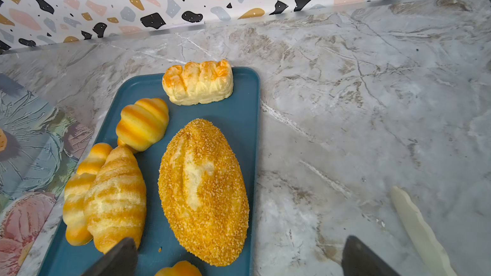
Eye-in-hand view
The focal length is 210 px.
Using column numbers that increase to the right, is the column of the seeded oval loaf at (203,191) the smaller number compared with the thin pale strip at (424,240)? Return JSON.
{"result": "yes"}

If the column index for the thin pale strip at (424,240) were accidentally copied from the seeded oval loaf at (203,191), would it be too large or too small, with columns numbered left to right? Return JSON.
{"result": "too small"}

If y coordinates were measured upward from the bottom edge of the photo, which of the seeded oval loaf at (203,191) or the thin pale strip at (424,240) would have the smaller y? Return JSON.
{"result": "the thin pale strip"}

